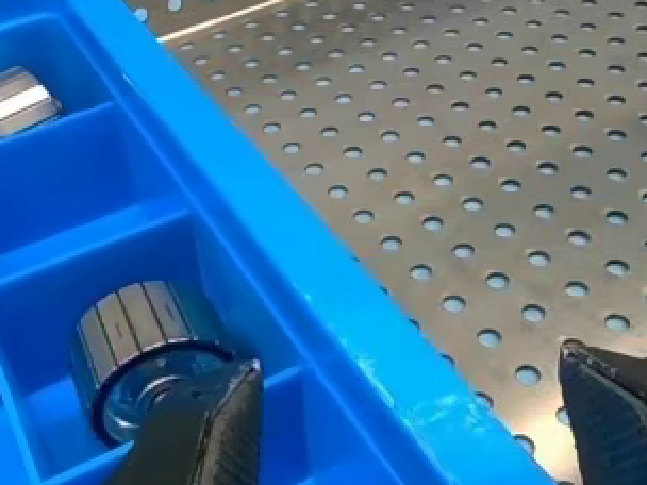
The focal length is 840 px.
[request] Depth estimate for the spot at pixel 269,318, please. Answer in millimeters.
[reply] about 170 millimeters
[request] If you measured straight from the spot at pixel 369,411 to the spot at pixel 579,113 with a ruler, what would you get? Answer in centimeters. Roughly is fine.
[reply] about 19 centimeters
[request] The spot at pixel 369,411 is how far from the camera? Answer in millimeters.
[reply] about 139 millimeters
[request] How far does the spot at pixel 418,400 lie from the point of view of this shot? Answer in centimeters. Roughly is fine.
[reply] about 13 centimeters
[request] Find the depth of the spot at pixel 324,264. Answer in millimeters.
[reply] about 157 millimeters
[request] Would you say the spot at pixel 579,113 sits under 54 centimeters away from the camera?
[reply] yes
